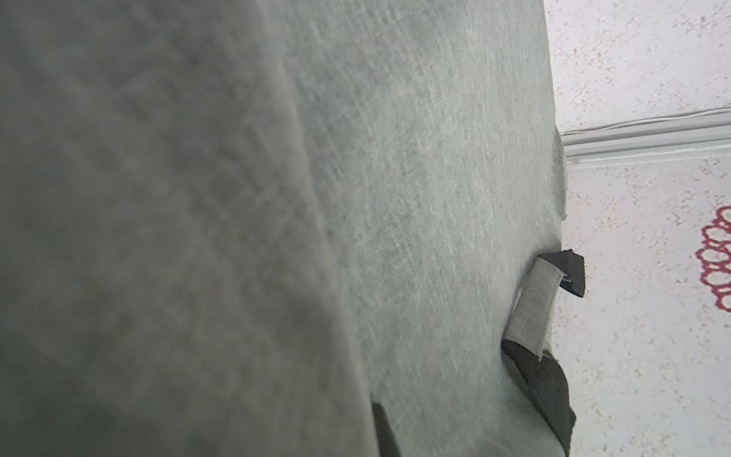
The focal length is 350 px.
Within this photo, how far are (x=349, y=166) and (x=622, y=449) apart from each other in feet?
1.79

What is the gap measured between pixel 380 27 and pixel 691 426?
561 mm

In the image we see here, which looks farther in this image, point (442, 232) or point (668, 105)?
point (668, 105)

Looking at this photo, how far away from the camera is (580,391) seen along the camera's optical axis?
0.49 meters

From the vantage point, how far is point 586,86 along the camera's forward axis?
1.622 ft

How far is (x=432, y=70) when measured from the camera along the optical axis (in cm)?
11.8

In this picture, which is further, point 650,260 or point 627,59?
point 650,260

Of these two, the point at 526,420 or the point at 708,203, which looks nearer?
the point at 526,420

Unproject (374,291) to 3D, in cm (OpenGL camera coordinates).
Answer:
(0.2, -1.6, -9.7)

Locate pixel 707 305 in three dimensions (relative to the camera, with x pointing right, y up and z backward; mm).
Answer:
(425, -89, -457)

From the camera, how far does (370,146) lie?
0.09 meters

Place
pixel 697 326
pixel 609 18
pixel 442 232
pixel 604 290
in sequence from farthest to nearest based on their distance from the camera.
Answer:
pixel 604 290
pixel 697 326
pixel 609 18
pixel 442 232

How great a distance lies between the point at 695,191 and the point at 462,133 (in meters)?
0.56

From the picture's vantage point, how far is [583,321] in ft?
1.70

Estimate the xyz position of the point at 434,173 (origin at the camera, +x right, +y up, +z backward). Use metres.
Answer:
(0.024, 0.018, -0.123)

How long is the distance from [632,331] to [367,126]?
0.55 metres

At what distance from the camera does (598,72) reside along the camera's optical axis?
0.47 meters

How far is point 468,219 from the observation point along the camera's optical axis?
149mm

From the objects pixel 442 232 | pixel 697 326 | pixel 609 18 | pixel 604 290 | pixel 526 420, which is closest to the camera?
pixel 442 232

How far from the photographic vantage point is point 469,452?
5.21 inches

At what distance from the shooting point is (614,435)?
453mm

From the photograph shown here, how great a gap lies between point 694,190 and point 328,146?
632mm
